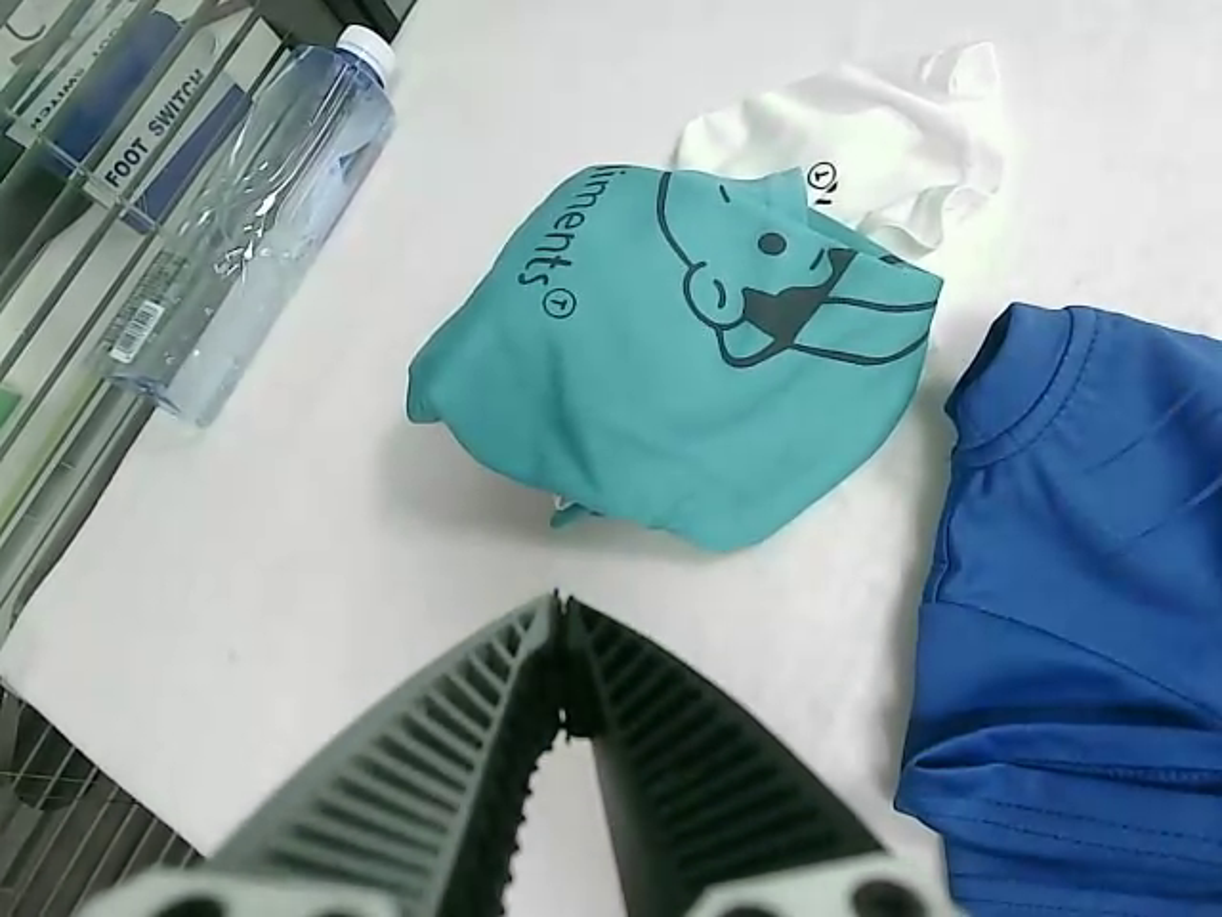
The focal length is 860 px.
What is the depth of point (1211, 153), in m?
0.312
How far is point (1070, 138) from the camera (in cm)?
33.6
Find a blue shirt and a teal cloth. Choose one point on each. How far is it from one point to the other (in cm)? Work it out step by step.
Blue shirt: pixel (1062, 753), depth ≈ 24.5 cm
Teal cloth: pixel (680, 352), depth ≈ 30.7 cm
Difference across the image ≈ 15.9 cm
Depth difference = 30.7 - 24.5 = 6.2 cm
Total distance = sqrt(difference across the image^2 + depth difference^2) = sqrt(15.9^2 + 6.2^2) = 17.1 cm
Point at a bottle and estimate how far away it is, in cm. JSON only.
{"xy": [193, 323], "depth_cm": 43.8}
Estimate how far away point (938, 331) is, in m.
0.322
